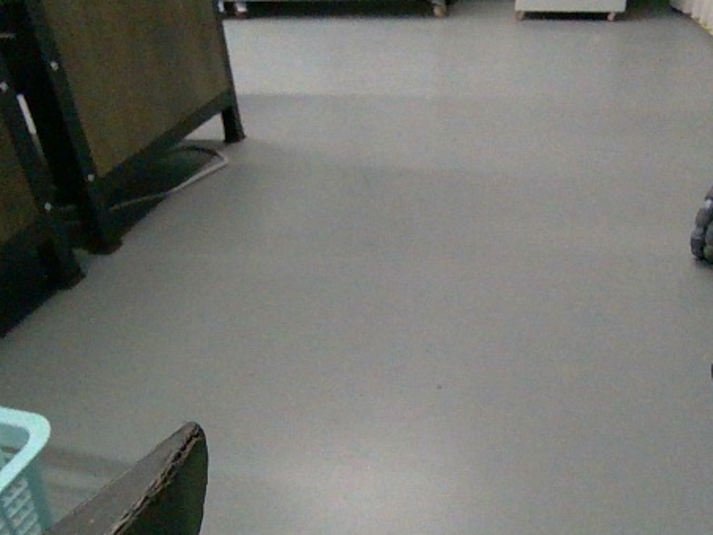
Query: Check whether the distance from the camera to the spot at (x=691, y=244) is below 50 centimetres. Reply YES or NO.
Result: NO
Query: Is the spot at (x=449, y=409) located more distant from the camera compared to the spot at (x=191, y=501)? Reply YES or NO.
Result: YES
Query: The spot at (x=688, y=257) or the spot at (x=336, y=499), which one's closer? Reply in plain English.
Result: Of the spot at (x=336, y=499) and the spot at (x=688, y=257), the camera is closer to the spot at (x=336, y=499).
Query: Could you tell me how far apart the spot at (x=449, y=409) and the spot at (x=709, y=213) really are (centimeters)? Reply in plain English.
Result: The distance separating the spot at (x=449, y=409) and the spot at (x=709, y=213) is roughly 61.2 centimetres.
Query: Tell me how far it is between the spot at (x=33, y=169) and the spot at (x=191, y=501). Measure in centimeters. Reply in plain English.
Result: The 3D distance between the spot at (x=33, y=169) and the spot at (x=191, y=501) comes to 115.8 centimetres.
